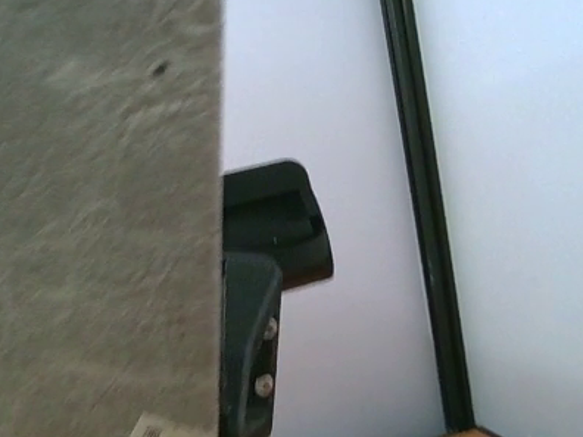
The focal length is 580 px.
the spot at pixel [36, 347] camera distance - 0.10 m
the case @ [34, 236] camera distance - 0.09 m
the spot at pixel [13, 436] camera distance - 0.11 m
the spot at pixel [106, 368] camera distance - 0.11 m
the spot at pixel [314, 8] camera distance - 0.74 m
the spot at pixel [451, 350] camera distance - 0.78 m
